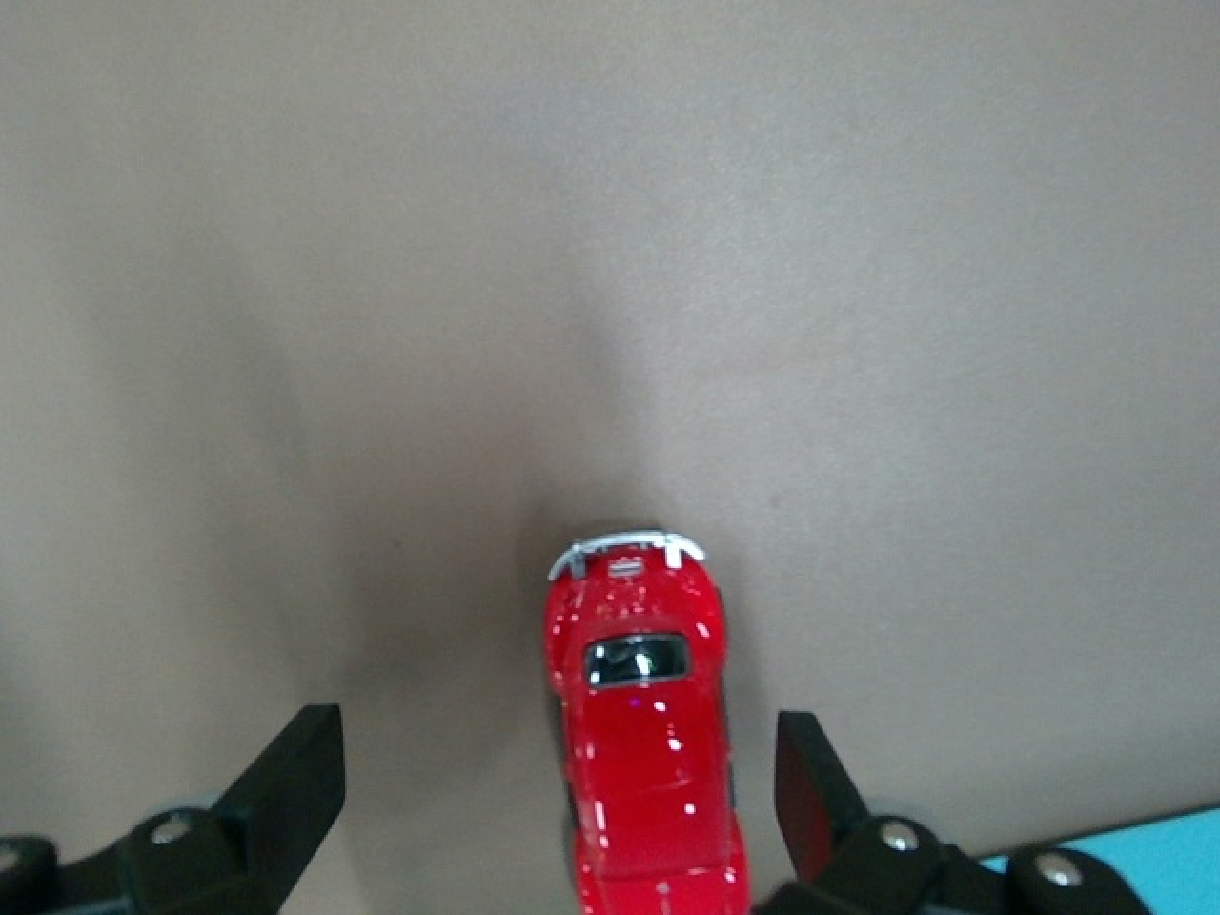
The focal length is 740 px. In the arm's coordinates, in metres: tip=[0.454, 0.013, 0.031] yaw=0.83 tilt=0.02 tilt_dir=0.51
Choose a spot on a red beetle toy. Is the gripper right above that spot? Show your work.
Red beetle toy: at (641, 765)
Where the gripper would land: (566, 728)
Gap right in the picture ≈ 0.016 m
Gap up in the picture ≈ -0.001 m
Picture right, in the arm's axes = (cos(yaw), sin(yaw)) = (cos(0.83), sin(0.83)) = (0.675, 0.738)
Picture up, in the arm's axes = (-sin(yaw), cos(yaw)) = (-0.738, 0.675)
Move = gap right × picture right + gap up × picture up = 0.016 × (0.675, 0.738) + (-0.001) × (-0.738, 0.675) = (0.012, 0.011) m
Goal = tip + move = (0.454, 0.013) + (0.012, 0.011) = (0.466, 0.024) m
Length of the move = √(0.012² + 0.011²) = 0.016 m
Lined up (within 0.02 m)? 0.016 < 0.02, so yes
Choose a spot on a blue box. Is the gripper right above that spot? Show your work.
Blue box: at (1144, 851)
Where the gripper would land: (566, 728)
Gap right in the picture ≈ 0.151 m
Gap up in the picture ≈ -0.050 m
Picture right, in the arm's axes = (cos(yaw), sin(yaw)) = (cos(0.83), sin(0.83)) = (0.675, 0.738)
Picture up, in the arm's axes = (-sin(yaw), cos(yaw)) = (-0.738, 0.675)
Move = gap right × picture right + gap up × picture up = 0.151 × (0.675, 0.738) + (-0.050) × (-0.738, 0.675) = (0.139, 0.078) m
Goal = tip + move = (0.454, 0.013) + (0.139, 0.078) = (0.593, 0.091) m
Length of the move = √(0.139² + 0.078²) = 0.159 m
Lined up (within 0.02 m)? 0.159 ≥ 0.02, so no
